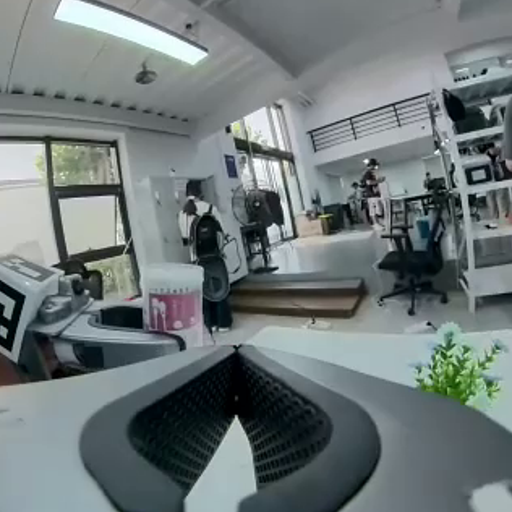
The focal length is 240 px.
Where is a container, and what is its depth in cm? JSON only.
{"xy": [174, 302], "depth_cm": 18.8}
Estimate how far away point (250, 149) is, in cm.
490.4
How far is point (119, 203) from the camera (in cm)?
306.1
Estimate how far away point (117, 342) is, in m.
0.159
